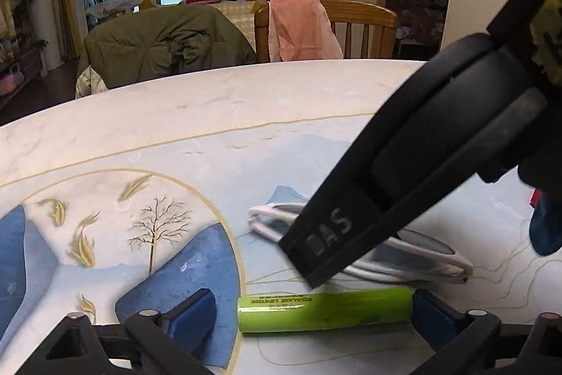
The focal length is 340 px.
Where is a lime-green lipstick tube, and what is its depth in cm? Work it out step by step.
Location: (317, 311)
Endpoints: (324, 292), (326, 329)
Apparent span = sqrt((326 - 324)**2 + (329 - 292)**2) = 37 px
Real span ~ 1.7 cm
Depth = focal length * real span / apparent span = 340 * 1.7 / 37 = 15.6 cm
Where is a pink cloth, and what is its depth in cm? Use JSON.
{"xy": [300, 27], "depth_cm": 87.1}
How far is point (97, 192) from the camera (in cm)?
21.9
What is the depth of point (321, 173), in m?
0.244
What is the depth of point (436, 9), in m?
3.048
